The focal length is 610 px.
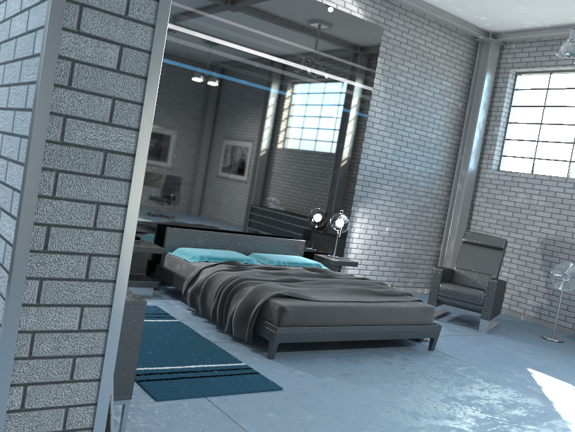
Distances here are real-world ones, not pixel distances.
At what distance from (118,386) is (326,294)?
265 centimetres

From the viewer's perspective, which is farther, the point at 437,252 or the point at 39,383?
the point at 437,252

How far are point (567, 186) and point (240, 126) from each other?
445 cm

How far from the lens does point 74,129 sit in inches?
63.8

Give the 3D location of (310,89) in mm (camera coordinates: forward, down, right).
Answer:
(7363, -1520, 275)

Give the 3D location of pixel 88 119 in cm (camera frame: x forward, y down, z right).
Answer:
(164, -25, -53)

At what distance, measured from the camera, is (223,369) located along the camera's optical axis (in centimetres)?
423

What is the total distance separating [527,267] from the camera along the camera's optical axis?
331 inches

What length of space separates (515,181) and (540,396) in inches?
176

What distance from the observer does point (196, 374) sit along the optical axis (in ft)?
13.2

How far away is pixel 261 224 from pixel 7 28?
5.36m

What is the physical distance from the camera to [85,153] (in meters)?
1.65

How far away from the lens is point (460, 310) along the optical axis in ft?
27.1

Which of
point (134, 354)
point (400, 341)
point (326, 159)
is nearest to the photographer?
point (134, 354)

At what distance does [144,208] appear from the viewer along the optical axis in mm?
6385

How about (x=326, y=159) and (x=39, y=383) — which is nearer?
(x=39, y=383)

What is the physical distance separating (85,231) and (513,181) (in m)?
8.02

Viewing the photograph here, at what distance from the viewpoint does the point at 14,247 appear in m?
1.58

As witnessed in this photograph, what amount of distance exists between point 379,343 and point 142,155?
4413 millimetres

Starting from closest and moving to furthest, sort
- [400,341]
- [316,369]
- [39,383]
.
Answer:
[39,383] < [316,369] < [400,341]

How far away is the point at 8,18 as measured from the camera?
77.7 inches

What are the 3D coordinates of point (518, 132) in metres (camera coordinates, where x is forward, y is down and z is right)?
(8.96, -1.23, 3.42)

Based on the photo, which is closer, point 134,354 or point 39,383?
point 39,383
